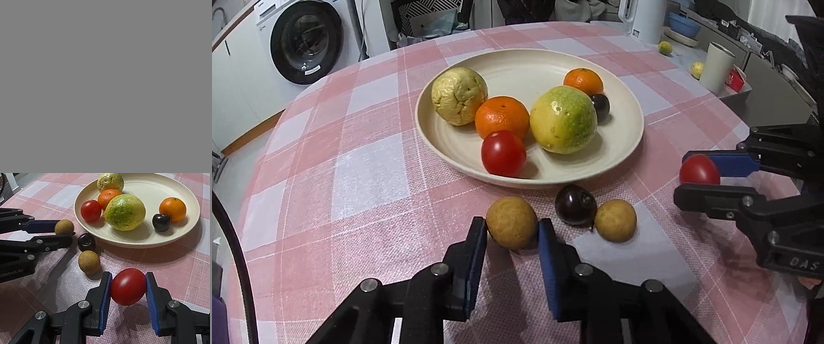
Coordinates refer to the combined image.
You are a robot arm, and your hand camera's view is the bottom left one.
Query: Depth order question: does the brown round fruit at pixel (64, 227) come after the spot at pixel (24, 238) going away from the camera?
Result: no
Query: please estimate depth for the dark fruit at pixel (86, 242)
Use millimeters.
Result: 168 mm
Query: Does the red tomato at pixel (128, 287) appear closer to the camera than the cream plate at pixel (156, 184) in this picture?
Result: yes
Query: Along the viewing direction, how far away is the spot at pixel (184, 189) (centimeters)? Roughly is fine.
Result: 20 cm
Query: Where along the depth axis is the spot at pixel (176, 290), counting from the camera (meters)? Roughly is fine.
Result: 0.14 m
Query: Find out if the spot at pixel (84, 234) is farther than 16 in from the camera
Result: no
